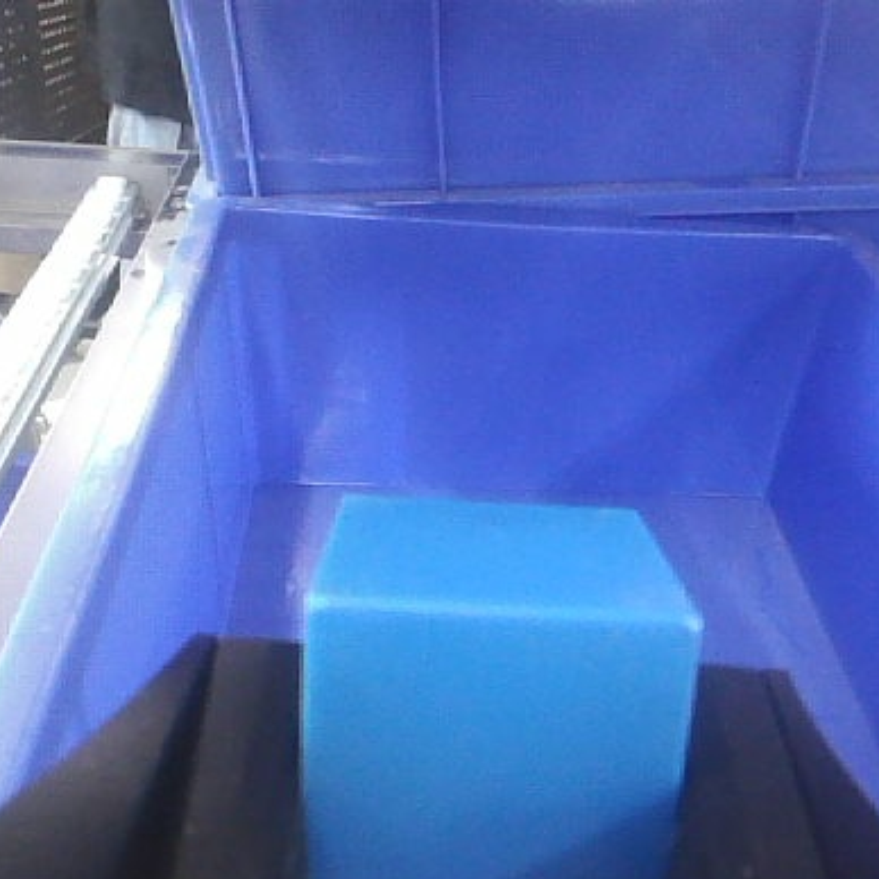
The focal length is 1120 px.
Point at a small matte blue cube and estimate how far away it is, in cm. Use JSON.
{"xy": [501, 655], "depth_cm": 9.4}
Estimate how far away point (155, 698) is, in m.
0.100
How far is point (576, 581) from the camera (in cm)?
10.0
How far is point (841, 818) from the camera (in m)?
0.089
